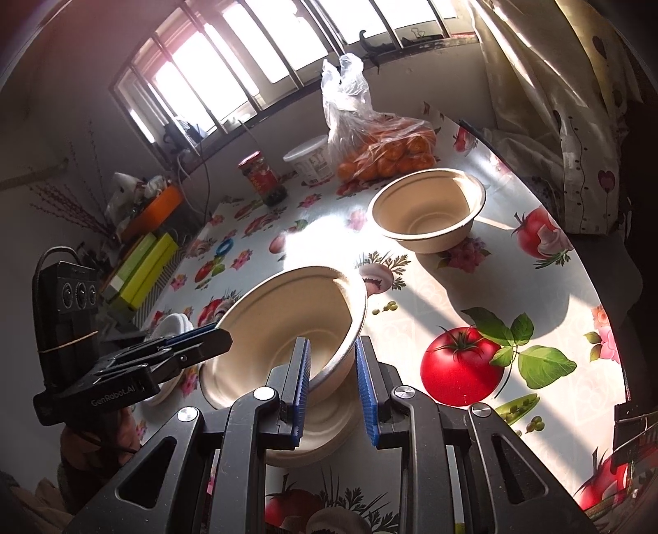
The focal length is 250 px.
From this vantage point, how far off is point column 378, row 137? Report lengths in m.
0.409 meters

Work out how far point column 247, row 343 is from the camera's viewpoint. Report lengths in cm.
20.0 centimeters

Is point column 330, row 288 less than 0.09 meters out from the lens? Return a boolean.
false

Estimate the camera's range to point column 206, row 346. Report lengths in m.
0.158 meters

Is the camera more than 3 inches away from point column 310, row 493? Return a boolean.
true

